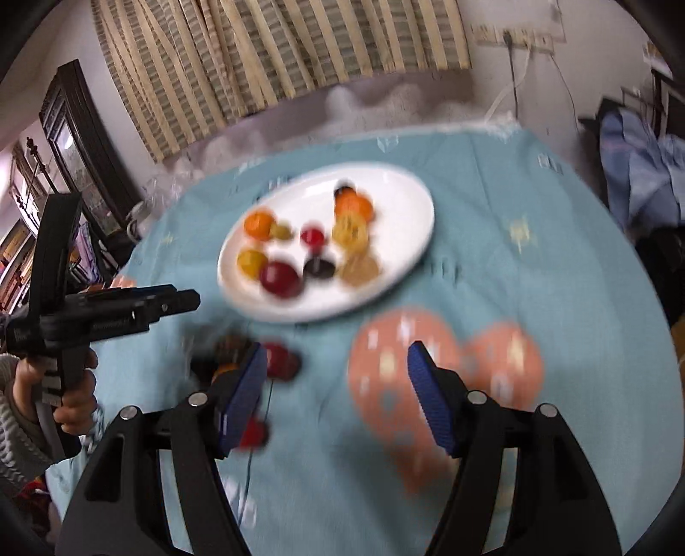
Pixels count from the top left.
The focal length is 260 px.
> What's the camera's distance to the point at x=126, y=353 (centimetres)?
28.7 centimetres.
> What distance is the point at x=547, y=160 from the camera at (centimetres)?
27.6 centimetres.
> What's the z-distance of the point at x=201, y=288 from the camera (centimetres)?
32.2 centimetres.
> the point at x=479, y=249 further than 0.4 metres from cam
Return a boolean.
False
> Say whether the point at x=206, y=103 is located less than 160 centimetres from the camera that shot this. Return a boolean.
True
